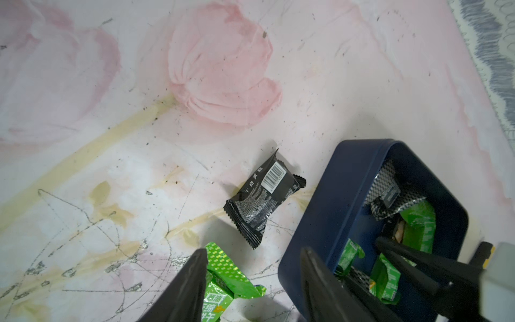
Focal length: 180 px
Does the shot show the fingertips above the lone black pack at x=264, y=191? Nope.
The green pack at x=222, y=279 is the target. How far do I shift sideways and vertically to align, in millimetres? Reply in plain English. Relative to where the gripper currently aims, the green pack at x=222, y=279 lies 28 mm to the left and 75 mm down.
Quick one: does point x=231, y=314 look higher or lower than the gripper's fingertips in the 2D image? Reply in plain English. Point x=231, y=314 is lower in the 2D image.
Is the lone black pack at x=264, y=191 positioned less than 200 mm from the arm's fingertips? yep
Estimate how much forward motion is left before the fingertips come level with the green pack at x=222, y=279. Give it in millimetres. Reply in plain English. The along-axis distance from the fingertips to the green pack at x=222, y=279 works out to 35 mm.
